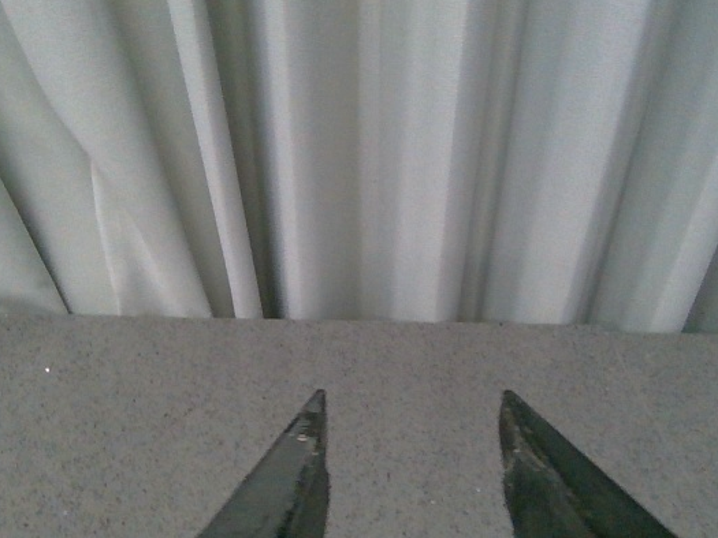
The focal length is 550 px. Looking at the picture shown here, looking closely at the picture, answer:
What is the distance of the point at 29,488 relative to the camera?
1.277 ft

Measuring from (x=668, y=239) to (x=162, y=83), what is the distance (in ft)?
1.61

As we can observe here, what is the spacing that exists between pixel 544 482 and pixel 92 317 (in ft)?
1.90

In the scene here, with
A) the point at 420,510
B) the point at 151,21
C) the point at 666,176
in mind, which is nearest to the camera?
the point at 420,510

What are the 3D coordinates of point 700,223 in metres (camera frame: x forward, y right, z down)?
(0.504, 0.318, -0.042)

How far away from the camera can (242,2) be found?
45.0cm

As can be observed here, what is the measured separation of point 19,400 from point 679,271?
0.62m

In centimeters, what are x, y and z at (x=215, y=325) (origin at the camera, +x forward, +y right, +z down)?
(55.8, -14.8, 5.9)

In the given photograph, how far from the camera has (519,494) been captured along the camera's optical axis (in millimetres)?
88

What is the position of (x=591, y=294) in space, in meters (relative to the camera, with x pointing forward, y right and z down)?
(0.593, 0.254, 0.028)

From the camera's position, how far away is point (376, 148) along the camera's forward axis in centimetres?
52.8

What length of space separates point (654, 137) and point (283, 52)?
35.0 cm

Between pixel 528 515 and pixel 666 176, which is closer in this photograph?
pixel 528 515

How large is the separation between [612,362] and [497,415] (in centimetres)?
14.1

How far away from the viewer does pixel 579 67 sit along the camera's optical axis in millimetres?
449

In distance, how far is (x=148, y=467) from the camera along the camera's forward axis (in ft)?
1.33

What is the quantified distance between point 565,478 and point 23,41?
47.9 centimetres

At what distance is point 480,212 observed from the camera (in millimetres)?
557

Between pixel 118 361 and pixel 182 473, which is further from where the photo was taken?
pixel 118 361

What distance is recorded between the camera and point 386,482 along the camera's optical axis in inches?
15.60

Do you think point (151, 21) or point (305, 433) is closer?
point (305, 433)

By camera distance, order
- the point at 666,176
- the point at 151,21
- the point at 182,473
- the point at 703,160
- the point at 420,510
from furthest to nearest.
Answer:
the point at 666,176 > the point at 703,160 > the point at 151,21 > the point at 182,473 > the point at 420,510

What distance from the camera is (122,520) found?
0.37 m
